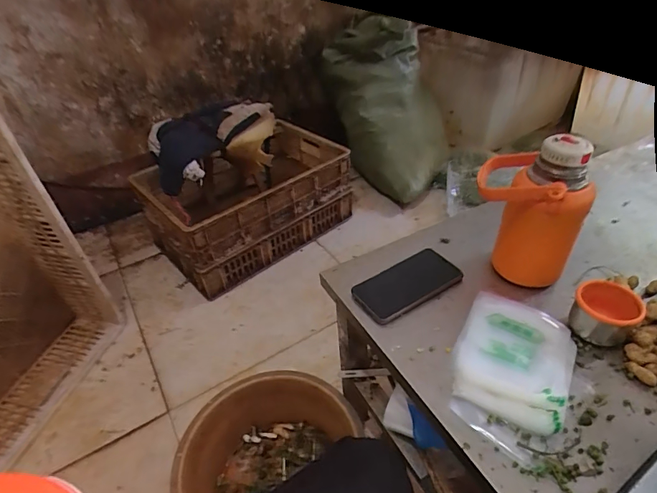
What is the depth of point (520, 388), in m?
0.455
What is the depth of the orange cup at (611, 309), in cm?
49.4
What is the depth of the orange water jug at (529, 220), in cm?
55.3
